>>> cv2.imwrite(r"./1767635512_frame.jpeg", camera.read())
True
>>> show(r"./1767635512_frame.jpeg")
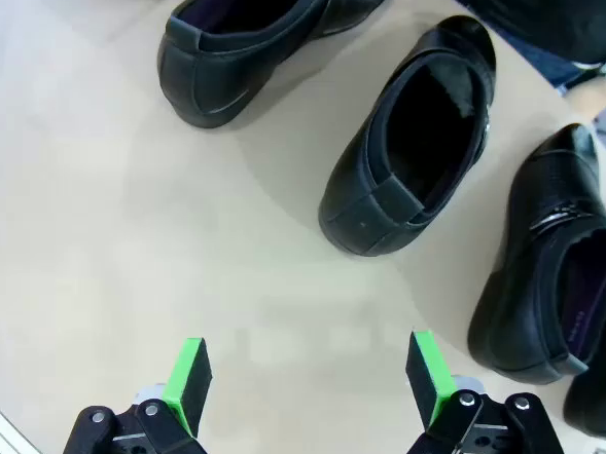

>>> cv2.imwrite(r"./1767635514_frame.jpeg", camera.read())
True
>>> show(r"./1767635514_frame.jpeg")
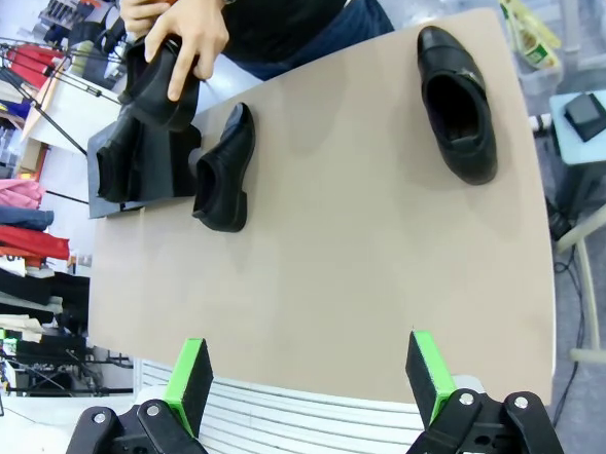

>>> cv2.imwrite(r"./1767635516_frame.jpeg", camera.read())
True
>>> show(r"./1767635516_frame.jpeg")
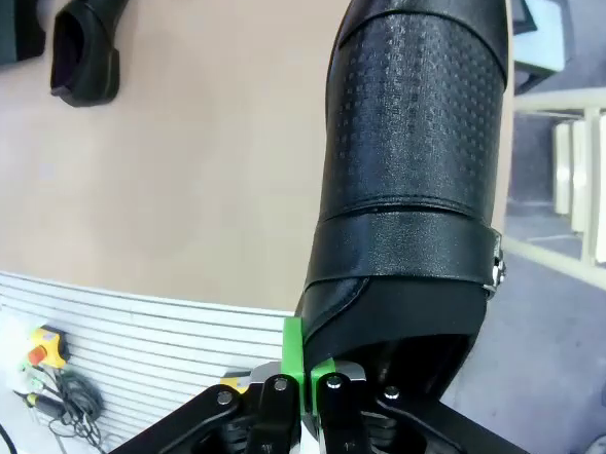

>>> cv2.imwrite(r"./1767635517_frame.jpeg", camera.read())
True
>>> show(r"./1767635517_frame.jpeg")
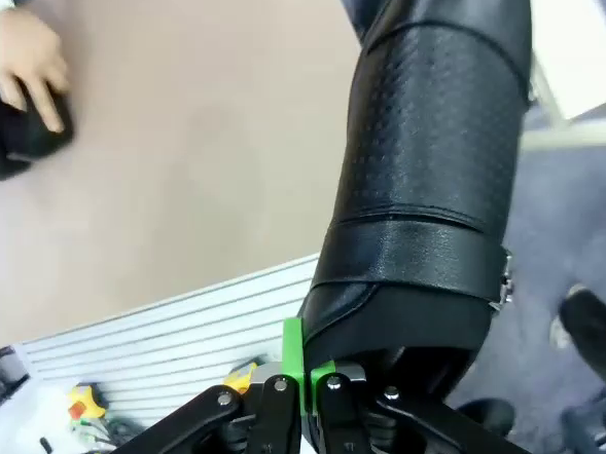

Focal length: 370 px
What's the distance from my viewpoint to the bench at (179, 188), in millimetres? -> 457 millimetres.
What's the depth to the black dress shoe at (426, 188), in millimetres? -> 118 millimetres, roughly.
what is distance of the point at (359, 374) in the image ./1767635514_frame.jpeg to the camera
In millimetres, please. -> It's roughly 502 millimetres from the lens.
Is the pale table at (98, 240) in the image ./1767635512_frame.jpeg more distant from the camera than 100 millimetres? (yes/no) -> Yes.
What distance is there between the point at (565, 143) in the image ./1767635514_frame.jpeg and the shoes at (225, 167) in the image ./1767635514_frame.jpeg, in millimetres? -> It comes to 794 millimetres.
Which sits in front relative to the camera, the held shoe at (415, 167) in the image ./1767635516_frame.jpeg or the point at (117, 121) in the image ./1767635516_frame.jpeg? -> The held shoe at (415, 167) in the image ./1767635516_frame.jpeg is nearer the lens.
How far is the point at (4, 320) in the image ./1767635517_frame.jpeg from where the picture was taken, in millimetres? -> It's roughly 606 millimetres from the lens.
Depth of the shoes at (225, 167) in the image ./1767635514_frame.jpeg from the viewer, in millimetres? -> I'd estimate 645 millimetres.
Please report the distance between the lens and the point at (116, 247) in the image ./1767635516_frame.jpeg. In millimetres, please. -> It's about 496 millimetres away.
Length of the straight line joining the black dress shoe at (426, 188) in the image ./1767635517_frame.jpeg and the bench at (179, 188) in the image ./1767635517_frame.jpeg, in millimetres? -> They're about 393 millimetres apart.
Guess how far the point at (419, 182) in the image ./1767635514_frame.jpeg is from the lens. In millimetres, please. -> Around 512 millimetres.
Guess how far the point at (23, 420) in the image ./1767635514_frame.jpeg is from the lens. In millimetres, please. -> It's 822 millimetres away.
